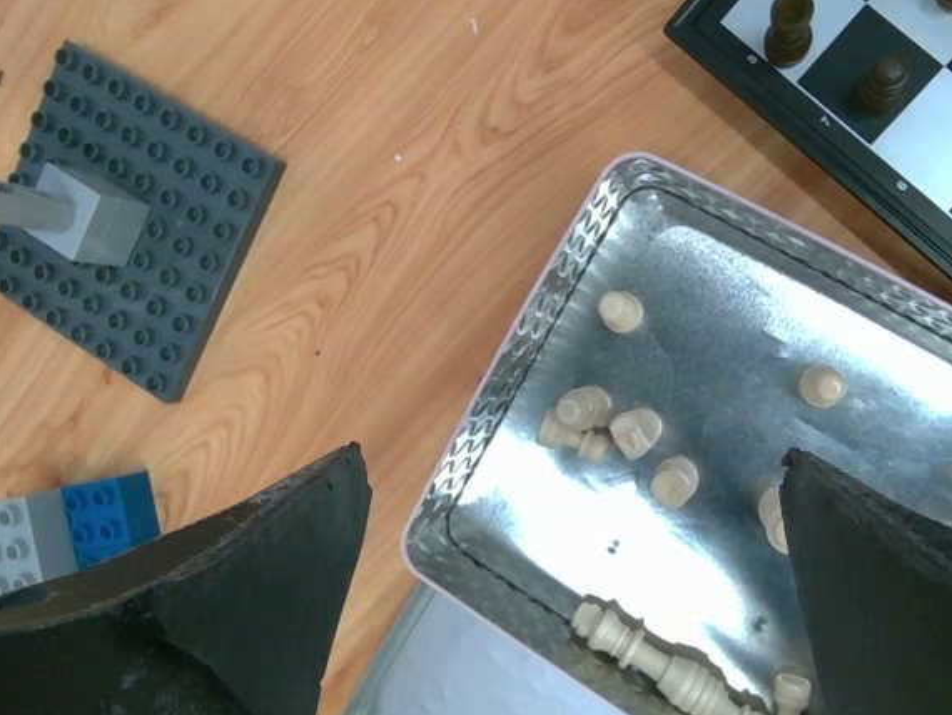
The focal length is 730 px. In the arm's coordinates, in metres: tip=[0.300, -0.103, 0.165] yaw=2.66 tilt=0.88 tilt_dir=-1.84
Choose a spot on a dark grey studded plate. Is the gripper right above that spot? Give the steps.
Dark grey studded plate: at (137, 311)
Where the gripper would land: (667, 410)
Error right in the picture ≈ -0.250 m
Error up in the picture ≈ 0.041 m
Picture right, in the arm's axes = (cos(yaw), sin(yaw)) = (cos(2.66), sin(2.66)) = (-0.886, 0.463)
Picture up, in the arm's axes = (-sin(yaw), cos(yaw)) = (-0.463, -0.886)
Move = error right * picture right + error up * picture up = -0.250 * (-0.886, 0.463) + 0.041 * (-0.463, -0.886) = (0.203, -0.152) m
Goal = tip + move = (0.300, -0.103) + (0.203, -0.152) = (0.503, -0.255) m
Distance to move = sqrt(0.203^2 + (-0.152)^2) = 0.254 m
Lined up (within 0.02 m)? 0.254 >= 0.02, so no
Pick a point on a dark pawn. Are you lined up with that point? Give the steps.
Dark pawn: at (790, 10)
Where the gripper would land: (667, 410)
Error right in the picture ≈ 0.045 m
Error up in the picture ≈ 0.133 m
Picture right, in the arm's axes = (cos(yaw), sin(yaw)) = (cos(2.66), sin(2.66)) = (-0.886, 0.463)
Picture up, in the arm's axes = (-sin(yaw), cos(yaw)) = (-0.463, -0.886)
Move = error right * picture right + error up * picture up = 0.045 * (-0.886, 0.463) + 0.133 * (-0.463, -0.886) = (-0.101, -0.097) m
Goal = tip + move = (0.300, -0.103) + (-0.101, -0.097) = (0.199, -0.200) m
Distance to move = sqrt((-0.101)^2 + (-0.097)^2) = 0.140 m
Lined up (within 0.02 m)? 0.140 >= 0.02, so no
